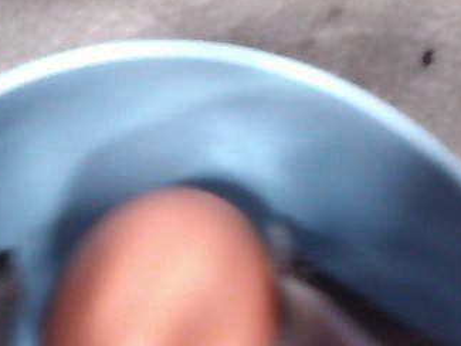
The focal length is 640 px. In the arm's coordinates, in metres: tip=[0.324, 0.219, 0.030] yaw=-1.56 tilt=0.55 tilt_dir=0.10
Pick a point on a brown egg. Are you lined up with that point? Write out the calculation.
Brown egg: at (160, 328)
Where the gripper would land: (148, 263)
Offset right in the picture ≈ 0.003 m
Offset up in the picture ≈ -0.012 m
Picture right, in the arm's axes = (cos(yaw), sin(yaw)) = (cos(-1.56), sin(-1.56)) = (0.011, -1.000)
Picture up, in the arm's axes = (-sin(yaw), cos(yaw)) = (1.000, 0.011)
Move = offset right × picture right + offset up × picture up = 0.003 × (0.011, -1.000) + (-0.012) × (1.000, 0.011) = (-0.012, -0.003) m
Target = tip + move = (0.324, 0.219) + (-0.012, -0.003) = (0.312, 0.216) m
Length of the move = √((-0.012)² + (-0.003)²) = 0.012 m
Lined up (within 0.02 m)? 0.012 < 0.02, so yes
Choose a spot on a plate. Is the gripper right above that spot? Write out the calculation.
Plate: at (152, 105)
Where the gripper would land: (148, 263)
Offset right in the picture ≈ 0.001 m
Offset up in the picture ≈ 0.028 m
Picture right, in the arm's axes = (cos(yaw), sin(yaw)) = (cos(-1.56), sin(-1.56)) = (0.011, -1.000)
Picture up, in the arm's axes = (-sin(yaw), cos(yaw)) = (1.000, 0.011)
Move = offset right × picture right + offset up × picture up = 0.001 × (0.011, -1.000) + 0.028 × (1.000, 0.011) = (0.028, -0.001) m
Target = tip + move = (0.324, 0.219) + (0.028, -0.001) = (0.352, 0.218) m
Length of the move = √(0.028² + (-0.001)²) = 0.028 m
Lined up (within 0.02 m)? 0.028 ≥ 0.02, so no
